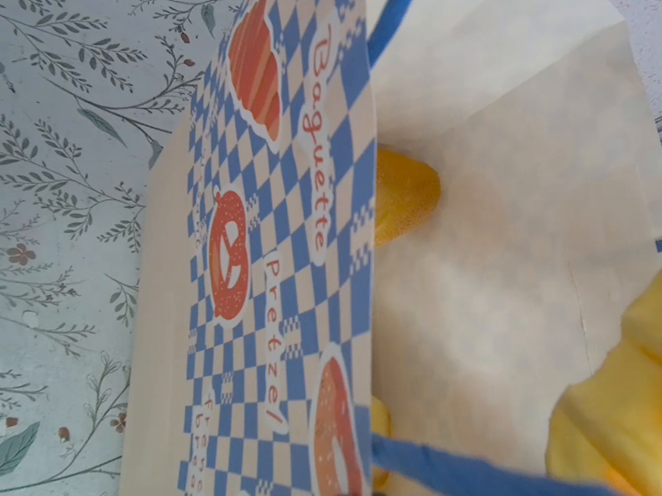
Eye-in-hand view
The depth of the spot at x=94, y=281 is 32.6 cm.
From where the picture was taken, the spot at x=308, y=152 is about 11.5 cm away.
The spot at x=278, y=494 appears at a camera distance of 11.5 cm.
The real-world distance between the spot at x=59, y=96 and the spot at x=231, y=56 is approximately 25.1 cm.
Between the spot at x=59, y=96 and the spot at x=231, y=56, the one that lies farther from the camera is the spot at x=59, y=96.
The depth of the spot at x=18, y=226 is 31.6 cm.
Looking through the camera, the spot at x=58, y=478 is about 28.5 cm away.
